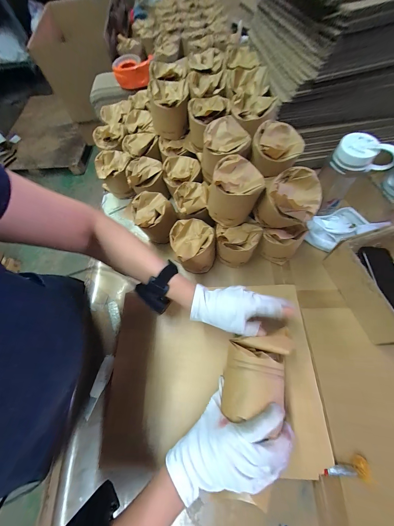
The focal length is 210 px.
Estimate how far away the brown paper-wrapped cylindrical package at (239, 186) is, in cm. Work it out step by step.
Endpoints: (236, 154), (236, 226)
Actual span ≈ 13.7 cm
Span in pixels = 226 - 154 = 72 px
Distance from the camera = focal length × actual span / span in pixels = 210 × 13.7 / 72 = 40.0 cm
